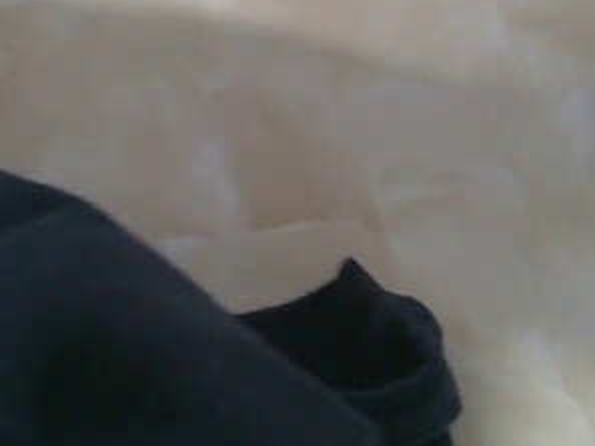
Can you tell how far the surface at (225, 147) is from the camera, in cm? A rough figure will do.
20 cm
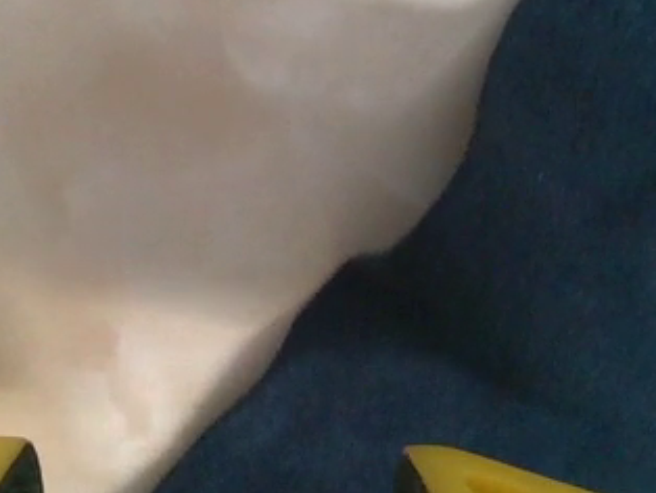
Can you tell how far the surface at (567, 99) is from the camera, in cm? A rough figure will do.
11 cm
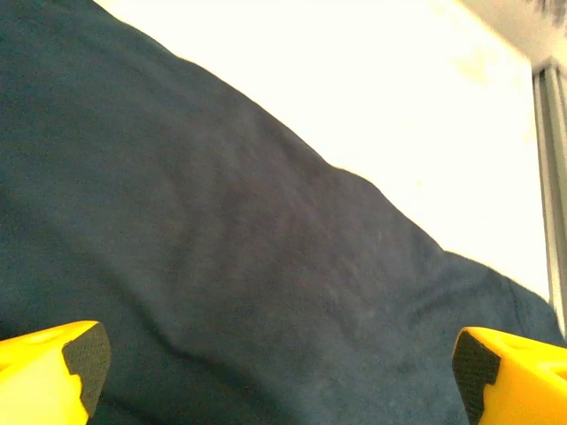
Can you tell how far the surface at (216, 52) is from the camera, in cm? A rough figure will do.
22 cm
